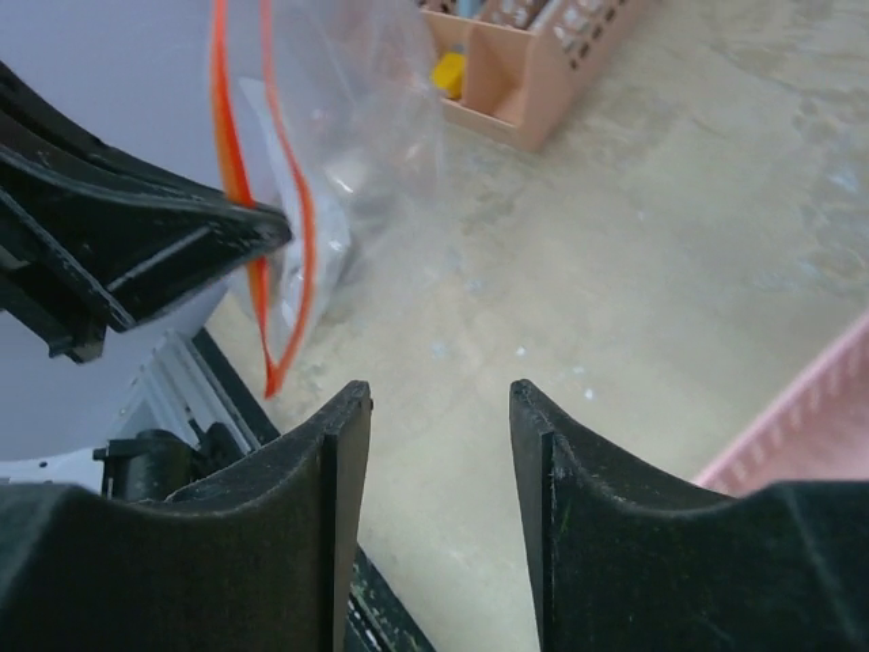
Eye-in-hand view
The along-axis distance from the fingertips to the pink basket seen at x=809, y=435 works out to eight centimetres.
The lateral correction needed for the pink basket seen at x=809, y=435 is to the right.
